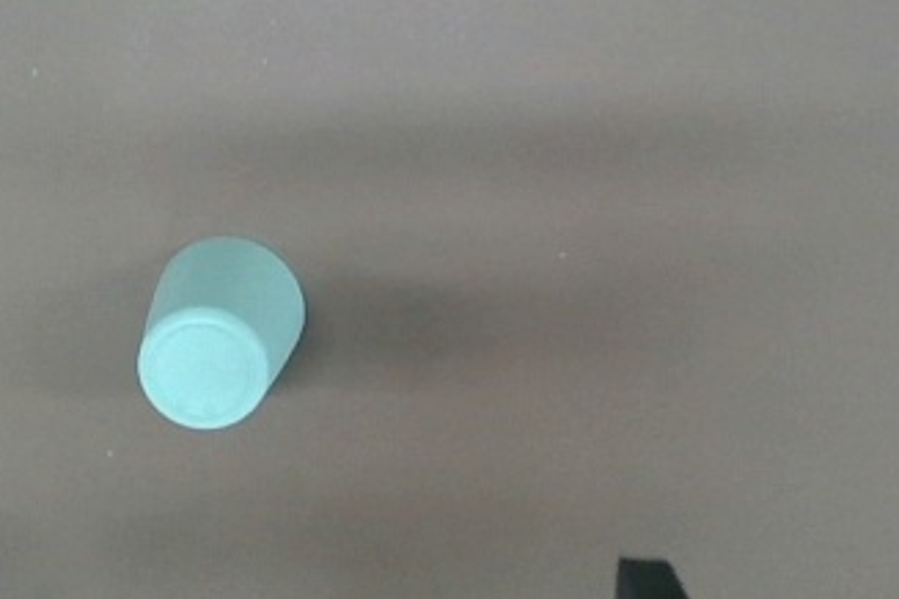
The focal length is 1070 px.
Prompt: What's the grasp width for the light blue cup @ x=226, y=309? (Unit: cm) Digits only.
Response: 6.2

